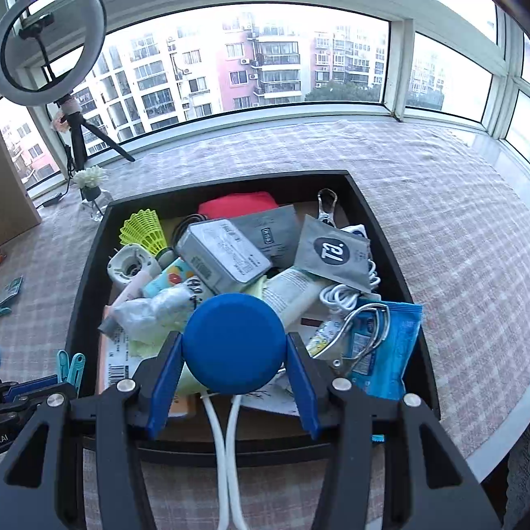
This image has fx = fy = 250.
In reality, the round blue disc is 47 millimetres wide.
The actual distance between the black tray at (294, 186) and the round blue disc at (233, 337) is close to 269 millimetres.
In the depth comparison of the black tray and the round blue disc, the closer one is the round blue disc.
